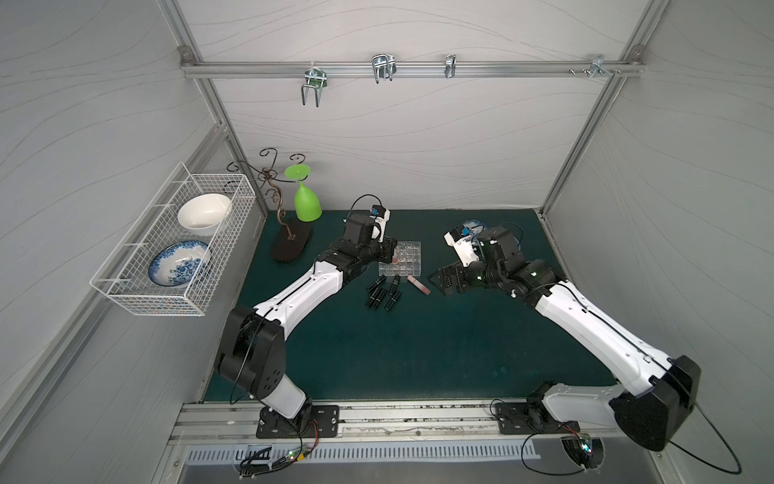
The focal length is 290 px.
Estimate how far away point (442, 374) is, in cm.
82.7
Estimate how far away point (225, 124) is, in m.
0.94
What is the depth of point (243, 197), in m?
0.76
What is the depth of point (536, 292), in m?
0.51
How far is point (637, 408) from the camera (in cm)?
41.7
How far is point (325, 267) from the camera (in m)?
0.60
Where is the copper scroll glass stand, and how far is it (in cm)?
(290, 243), 111.4 cm
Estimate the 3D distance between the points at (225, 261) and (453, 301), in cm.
66.9
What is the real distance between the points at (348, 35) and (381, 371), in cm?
92.0
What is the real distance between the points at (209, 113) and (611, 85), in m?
1.21
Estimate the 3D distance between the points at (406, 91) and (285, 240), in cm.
67.4
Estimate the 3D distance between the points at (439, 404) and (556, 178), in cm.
93.0
